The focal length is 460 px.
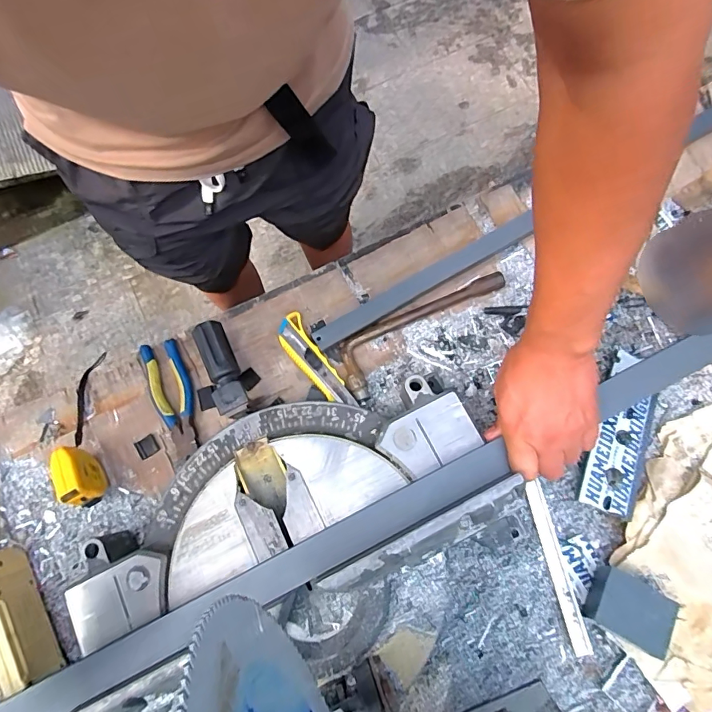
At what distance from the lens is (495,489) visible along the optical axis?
441 millimetres

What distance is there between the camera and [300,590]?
0.475 m

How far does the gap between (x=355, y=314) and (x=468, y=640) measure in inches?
16.34

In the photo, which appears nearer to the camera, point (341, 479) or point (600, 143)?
point (600, 143)

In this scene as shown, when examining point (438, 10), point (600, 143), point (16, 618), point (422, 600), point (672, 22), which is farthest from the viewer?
point (438, 10)

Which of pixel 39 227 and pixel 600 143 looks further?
pixel 39 227

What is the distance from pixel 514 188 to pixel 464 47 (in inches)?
50.55

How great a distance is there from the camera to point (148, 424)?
0.601 metres

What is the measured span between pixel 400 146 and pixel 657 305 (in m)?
1.117

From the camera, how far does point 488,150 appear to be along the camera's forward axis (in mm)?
1508

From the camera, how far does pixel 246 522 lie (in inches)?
19.46

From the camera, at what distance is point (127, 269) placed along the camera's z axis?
145.1 cm

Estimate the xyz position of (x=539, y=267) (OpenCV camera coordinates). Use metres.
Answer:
(0.156, -0.075, 0.389)

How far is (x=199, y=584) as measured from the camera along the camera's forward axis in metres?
0.479

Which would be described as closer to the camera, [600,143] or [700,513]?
[600,143]

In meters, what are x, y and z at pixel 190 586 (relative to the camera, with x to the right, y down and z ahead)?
(-0.173, 0.242, 0.480)

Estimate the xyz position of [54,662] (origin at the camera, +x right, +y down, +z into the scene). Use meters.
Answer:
(-0.341, 0.346, 0.518)

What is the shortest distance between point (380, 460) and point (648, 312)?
0.430 metres

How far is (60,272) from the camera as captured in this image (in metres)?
1.464

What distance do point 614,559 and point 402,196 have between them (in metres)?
1.213

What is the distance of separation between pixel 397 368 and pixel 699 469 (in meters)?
0.395

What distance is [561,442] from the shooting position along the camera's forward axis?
454 mm

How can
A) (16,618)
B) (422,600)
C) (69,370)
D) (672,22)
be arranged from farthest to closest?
(69,370) > (16,618) > (422,600) > (672,22)
